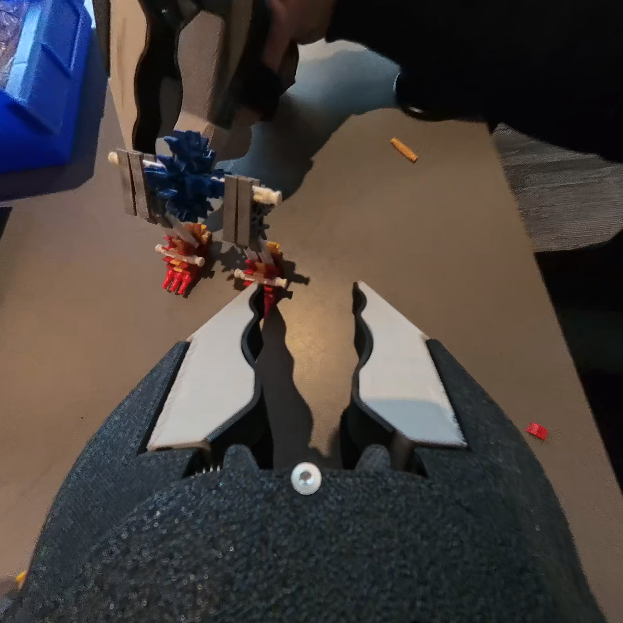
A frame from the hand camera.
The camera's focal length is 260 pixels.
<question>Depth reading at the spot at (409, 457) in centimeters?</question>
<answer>It's roughly 6.3 centimeters from the lens.</answer>
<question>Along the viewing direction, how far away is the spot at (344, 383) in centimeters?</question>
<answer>Estimated at 15.7 centimeters.</answer>
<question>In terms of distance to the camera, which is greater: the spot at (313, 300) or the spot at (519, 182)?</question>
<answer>The spot at (519, 182) is more distant.</answer>
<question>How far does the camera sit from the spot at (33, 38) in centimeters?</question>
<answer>About 18.3 centimeters.</answer>
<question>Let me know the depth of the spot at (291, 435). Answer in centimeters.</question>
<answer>That's 15.0 centimeters.</answer>
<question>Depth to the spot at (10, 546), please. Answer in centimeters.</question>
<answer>Around 14.1 centimeters.</answer>
